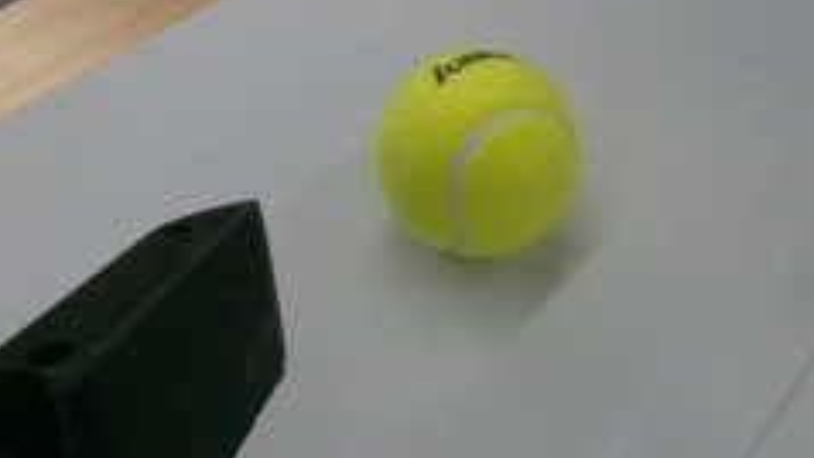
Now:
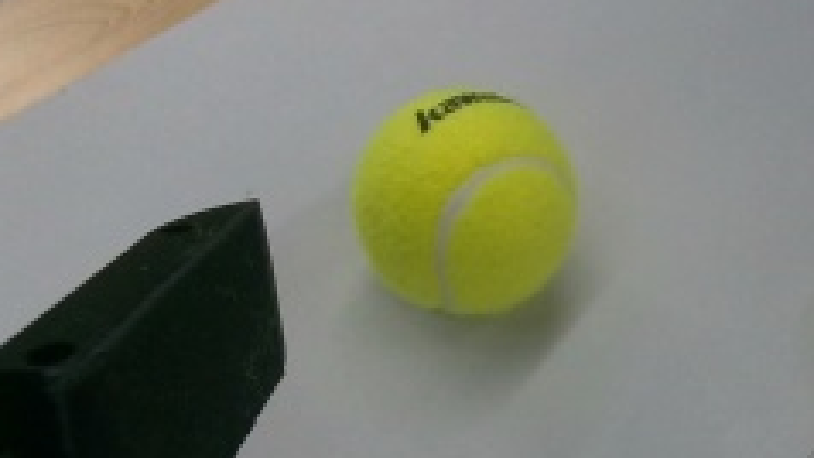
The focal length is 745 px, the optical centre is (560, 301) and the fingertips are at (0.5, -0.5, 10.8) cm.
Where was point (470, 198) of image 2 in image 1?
[482, 142]
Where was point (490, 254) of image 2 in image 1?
[499, 194]
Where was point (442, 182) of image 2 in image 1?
[457, 128]
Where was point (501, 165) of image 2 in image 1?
[509, 113]
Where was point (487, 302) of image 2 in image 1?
[496, 244]
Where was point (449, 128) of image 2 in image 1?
[463, 80]
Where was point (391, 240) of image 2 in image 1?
[410, 181]
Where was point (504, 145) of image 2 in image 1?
[512, 95]
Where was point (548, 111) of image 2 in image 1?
[553, 72]
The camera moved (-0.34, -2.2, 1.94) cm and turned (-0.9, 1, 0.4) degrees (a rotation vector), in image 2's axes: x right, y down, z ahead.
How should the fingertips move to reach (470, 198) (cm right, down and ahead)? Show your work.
Match in image 1: (482, 142)
Lens distortion: small
With the camera's turn undone = (482, 142) rotated by (0.9, -1, -0.4) degrees = (467, 130)
Parallax in y = 130 - 198 = -68 px
Pixels from centre = 130 - 301 = -171 px
Depth = (focal length * move down - pixels from centre * move ahead) / parallax = (745 * (-2.2) - (-171) * 1.94) / (-68) = (-1639 - (-331.74)) / (-68) = -1307.26 / (-68) = 19.2 cm
Right of the camera = (x - centre x) * depth / focal length = (470 - 560) * 19.2 / 745 = -2.3 cm
Down from the camera = (y - centre y) * depth / focal length = (198 - 301) * 19.2 / 745 = -2.7 cm
From the fingertips = (right, down, depth) - fingertips = (-2.3, -2.7, 19.2) - (0.5, -0.5, 10.8) = (-2.8, -2.2, 8.4) cm
Between the fingers? no
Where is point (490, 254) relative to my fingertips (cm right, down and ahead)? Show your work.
Match in image 1: (499, 194)
Lens distortion: small
With the camera's turn undone = (499, 194) rotated by (0.9, -1, -0.4) degrees = (485, 182)
Parallax in y = 182 - 254 = -72 px
Pixels from centre = 182 - 301 = -119 px
Depth = (focal length * move down - pixels from centre * move ahead) / parallax = (745 * (-2.2) - (-119) * 1.94) / (-72) = (-1639 - (-230.86)) / (-72) = -1408.14 / (-72) = 19.6 cm
Right of the camera = (x - centre x) * depth / focal length = (490 - 560) * 19.6 / 745 = -1.8 cm
Down from the camera = (y - centre y) * depth / focal length = (254 - 301) * 19.6 / 745 = -1.2 cm
From the fingertips = (right, down, depth) - fingertips = (-1.8, -1.2, 19.6) - (0.5, -0.5, 10.8) = (-2.3, -0.7, 8.8) cm
Between the fingers? no
